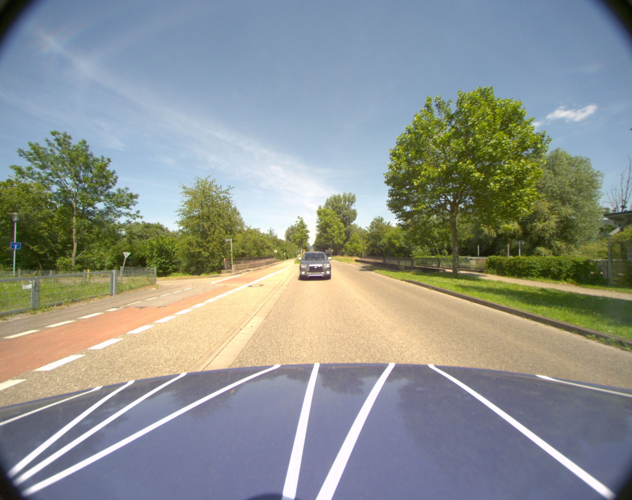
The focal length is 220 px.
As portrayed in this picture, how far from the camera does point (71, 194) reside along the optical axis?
22.7m

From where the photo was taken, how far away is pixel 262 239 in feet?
105

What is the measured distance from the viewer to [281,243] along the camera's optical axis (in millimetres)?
57166

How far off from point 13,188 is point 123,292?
21.4m

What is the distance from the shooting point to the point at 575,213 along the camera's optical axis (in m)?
24.8

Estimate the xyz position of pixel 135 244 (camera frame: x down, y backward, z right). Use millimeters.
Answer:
(-1152, -31197, -25520)

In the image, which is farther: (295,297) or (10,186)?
(10,186)

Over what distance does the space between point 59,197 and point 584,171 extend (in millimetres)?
56278

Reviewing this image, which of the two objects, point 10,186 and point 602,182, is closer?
point 10,186

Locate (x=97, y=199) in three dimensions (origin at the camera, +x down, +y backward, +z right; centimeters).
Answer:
(-536, -2235, -2218)

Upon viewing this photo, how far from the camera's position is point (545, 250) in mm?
26225

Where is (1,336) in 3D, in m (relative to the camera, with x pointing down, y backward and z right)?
(1.97, -5.25, -7.47)

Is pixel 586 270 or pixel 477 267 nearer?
pixel 586 270

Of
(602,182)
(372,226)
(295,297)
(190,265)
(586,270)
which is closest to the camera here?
(295,297)

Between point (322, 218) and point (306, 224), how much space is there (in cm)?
968

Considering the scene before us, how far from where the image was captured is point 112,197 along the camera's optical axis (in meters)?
23.1

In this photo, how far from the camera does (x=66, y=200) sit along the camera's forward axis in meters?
23.8

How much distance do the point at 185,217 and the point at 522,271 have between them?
101ft

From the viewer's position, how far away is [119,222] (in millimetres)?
25019

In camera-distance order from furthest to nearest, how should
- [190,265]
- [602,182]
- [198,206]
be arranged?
1. [602,182]
2. [198,206]
3. [190,265]

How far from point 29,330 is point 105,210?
24992mm

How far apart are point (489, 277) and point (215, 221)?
2438 centimetres

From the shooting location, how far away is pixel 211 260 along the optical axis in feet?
67.0
